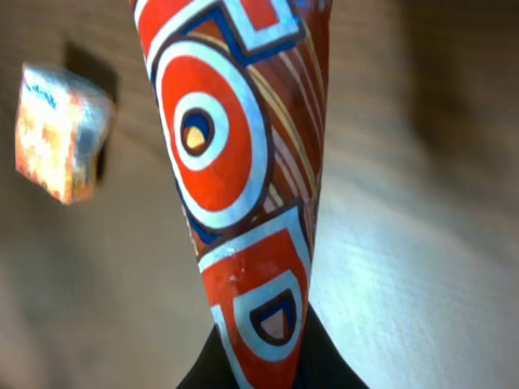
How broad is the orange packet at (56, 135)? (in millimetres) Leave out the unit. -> 58
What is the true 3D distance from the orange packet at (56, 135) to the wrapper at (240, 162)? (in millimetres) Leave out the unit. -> 203
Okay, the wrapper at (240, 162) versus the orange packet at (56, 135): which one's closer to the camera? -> wrapper
